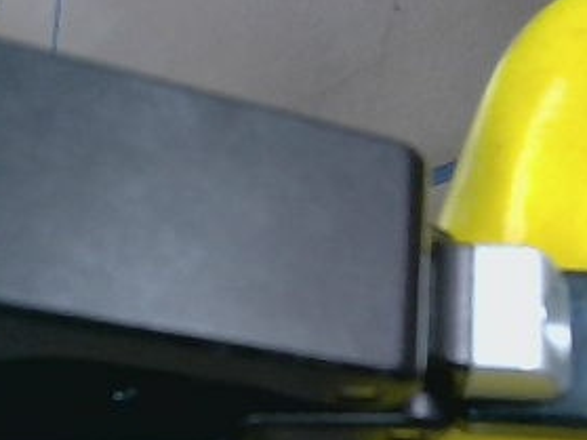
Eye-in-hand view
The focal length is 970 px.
Measured from the camera, pixel (x=226, y=53) is 71 cm away.
The range from the camera to pixel (x=379, y=276) is 10 cm.
In the real scene, pixel (x=102, y=348) and pixel (x=484, y=388) are separated by 4 cm, point to point.
Pixel (x=484, y=388) sits 11 cm from the camera.
